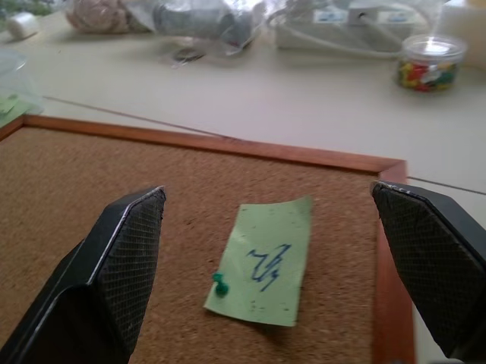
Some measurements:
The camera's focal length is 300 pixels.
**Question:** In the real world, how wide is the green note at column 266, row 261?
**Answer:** approx. 4.9 centimetres

